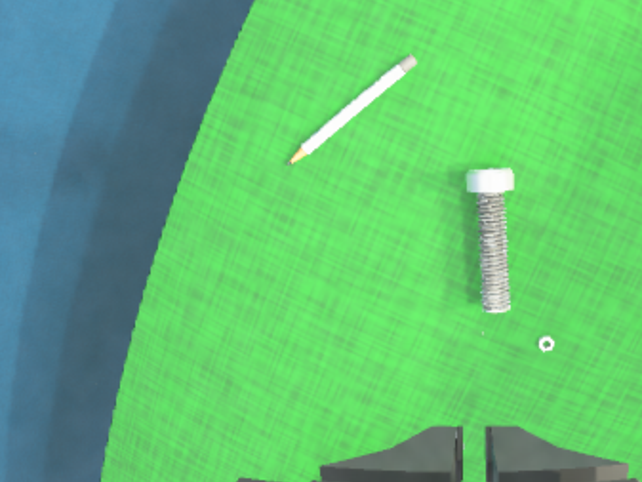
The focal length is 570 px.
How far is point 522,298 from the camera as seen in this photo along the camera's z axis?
378 millimetres

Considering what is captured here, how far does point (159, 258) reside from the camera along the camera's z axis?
17.56 inches

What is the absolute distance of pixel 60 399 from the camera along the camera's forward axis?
3.115 feet

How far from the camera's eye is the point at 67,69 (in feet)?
2.071

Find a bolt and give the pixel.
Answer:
(492, 235)

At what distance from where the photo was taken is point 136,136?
33.61 inches

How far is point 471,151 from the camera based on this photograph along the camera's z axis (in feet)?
1.219

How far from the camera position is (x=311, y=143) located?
1.285 feet

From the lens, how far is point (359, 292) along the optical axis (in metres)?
0.407

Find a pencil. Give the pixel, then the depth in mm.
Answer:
(355,107), 380 mm
